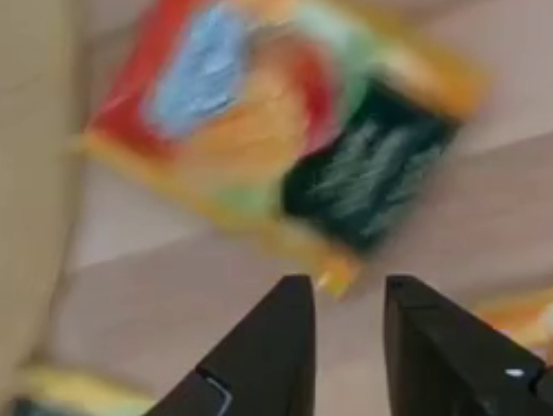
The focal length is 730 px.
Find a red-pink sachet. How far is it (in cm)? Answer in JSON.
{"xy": [280, 107], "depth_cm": 16.9}
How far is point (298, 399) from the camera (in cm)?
7.1
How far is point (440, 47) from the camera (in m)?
0.16
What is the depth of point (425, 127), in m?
0.17
